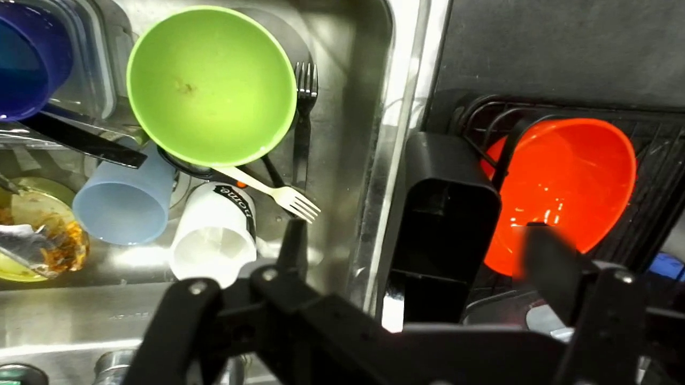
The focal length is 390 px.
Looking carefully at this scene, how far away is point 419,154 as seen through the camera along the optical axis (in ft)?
0.870

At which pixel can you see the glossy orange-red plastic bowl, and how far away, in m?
(572, 176), 0.348 m

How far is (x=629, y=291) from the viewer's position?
10.7 centimetres

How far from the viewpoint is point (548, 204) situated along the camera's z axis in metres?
0.345

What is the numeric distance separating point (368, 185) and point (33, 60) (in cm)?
29.2

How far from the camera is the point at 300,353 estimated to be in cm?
9.4

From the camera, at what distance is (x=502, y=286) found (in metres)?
0.369

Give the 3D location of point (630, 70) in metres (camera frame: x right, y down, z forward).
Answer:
(0.274, -0.116, 0.374)

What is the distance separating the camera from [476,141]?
31.0 cm

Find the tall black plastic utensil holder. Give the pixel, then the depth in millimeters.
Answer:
(441, 155), 259 millimeters

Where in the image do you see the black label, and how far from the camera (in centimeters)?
[239, 199], 46.0 centimeters

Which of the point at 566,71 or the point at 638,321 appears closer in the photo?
the point at 638,321

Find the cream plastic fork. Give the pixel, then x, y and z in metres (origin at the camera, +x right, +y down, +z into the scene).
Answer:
(294, 199), at (-0.063, 0.010, 0.505)

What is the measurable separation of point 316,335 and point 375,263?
0.340 m

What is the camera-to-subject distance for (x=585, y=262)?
0.125 meters

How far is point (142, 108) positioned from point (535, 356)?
1.195 feet

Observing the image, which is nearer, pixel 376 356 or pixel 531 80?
pixel 376 356

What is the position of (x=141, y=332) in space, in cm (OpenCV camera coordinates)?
(-21.4, 14.9, 41.7)

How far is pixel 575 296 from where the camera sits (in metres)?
0.126

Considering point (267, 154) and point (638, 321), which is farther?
point (267, 154)

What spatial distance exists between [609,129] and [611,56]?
0.124 metres
